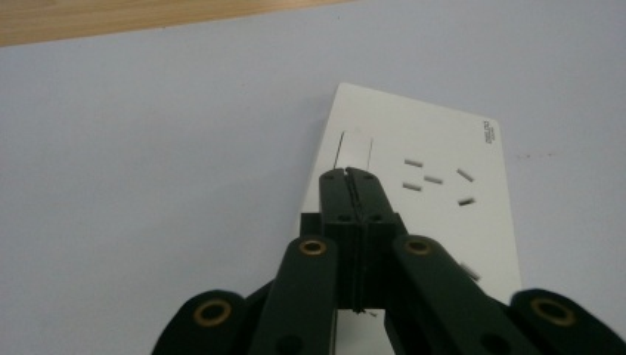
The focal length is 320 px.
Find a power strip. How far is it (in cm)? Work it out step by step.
Pixel: (427, 145)
Endpoints: (317, 155), (510, 215)
Apparent size = √((510 − 317)² + (215 − 155)²) = 202 px
True size ≈ 8.4 cm
Distance from the camera = focal length × true size ÷ apparent size = 320 × 8.4 ÷ 202 = 13.3 cm
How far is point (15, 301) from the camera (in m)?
0.12
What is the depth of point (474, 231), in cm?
12.5
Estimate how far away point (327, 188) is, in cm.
9.3
